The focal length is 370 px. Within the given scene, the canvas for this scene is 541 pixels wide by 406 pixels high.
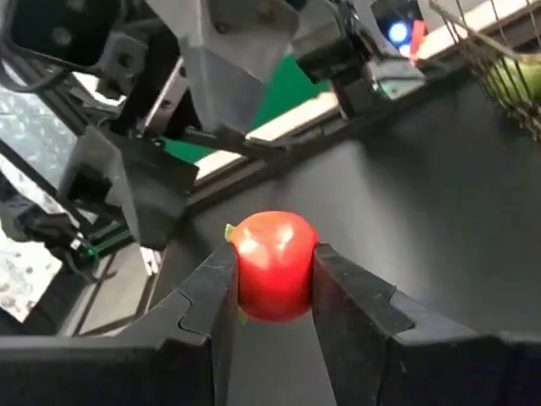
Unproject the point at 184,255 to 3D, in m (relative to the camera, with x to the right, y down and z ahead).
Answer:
(-0.127, 0.077, 0.530)

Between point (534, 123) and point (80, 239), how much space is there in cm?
71.6

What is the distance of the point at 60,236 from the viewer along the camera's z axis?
640 millimetres

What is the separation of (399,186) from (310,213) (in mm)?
105

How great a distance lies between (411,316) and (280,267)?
38 millimetres

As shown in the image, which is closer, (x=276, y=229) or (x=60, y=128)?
(x=276, y=229)

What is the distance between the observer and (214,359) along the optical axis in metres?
0.067

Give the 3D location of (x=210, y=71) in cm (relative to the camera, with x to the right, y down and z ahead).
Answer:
(-2.0, -4.2, 11.6)

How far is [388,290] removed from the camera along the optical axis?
3.00 inches

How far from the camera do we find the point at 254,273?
0.316 ft

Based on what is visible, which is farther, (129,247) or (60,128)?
(60,128)

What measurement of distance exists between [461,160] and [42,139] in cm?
321.1

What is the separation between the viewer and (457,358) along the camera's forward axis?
0.147ft

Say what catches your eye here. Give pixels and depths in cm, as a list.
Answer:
- small red tomato (274, 266): 9.6 cm

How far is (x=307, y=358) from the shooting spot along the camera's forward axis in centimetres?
30.9

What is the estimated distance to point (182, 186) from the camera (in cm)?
17.0

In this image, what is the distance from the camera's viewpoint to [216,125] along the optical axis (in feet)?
0.359

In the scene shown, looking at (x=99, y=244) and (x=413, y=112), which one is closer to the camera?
(x=413, y=112)
